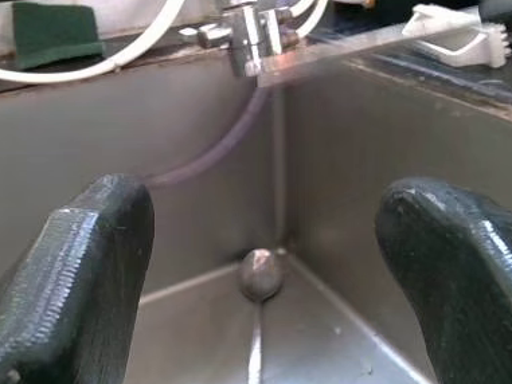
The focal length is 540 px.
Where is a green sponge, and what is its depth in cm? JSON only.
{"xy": [50, 34], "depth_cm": 40.5}
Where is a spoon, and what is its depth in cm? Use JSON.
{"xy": [260, 269], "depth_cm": 49.0}
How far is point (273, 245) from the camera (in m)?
0.526
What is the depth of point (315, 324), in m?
0.454
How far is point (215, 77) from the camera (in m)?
0.436
